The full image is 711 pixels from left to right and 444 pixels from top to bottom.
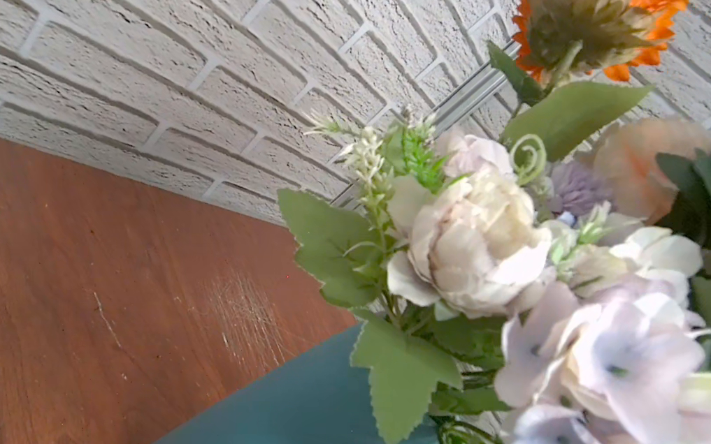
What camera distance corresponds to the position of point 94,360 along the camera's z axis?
341 millimetres

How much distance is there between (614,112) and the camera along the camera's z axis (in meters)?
0.208

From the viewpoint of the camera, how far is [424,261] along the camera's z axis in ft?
0.567

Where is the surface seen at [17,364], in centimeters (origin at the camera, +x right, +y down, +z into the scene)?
(-23.3, 9.3, 28.8)

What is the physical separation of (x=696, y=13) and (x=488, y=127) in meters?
0.281

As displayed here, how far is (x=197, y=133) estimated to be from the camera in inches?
22.62

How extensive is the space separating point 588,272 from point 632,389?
36 millimetres

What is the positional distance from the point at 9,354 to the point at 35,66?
0.837 feet

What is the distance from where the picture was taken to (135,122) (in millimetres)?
506

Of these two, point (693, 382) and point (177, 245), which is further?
point (177, 245)

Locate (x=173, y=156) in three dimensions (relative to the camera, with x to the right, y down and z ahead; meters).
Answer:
(-0.237, -0.079, 0.578)

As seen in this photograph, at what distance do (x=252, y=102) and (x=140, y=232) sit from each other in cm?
21.6

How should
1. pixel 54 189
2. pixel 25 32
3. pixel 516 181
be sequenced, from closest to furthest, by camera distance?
pixel 516 181 < pixel 25 32 < pixel 54 189

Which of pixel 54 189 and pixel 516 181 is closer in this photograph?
pixel 516 181

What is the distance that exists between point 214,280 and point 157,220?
3.72 inches

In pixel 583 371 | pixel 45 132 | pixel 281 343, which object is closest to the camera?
pixel 583 371

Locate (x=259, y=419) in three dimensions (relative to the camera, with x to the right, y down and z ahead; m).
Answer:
(-0.058, 0.108, 0.270)

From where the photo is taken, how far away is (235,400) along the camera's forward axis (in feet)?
0.962

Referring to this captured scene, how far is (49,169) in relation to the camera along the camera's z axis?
41.8cm

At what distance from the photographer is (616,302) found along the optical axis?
17.0cm

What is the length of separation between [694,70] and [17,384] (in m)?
0.844

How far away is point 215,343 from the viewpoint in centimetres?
47.5

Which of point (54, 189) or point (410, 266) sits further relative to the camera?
point (54, 189)
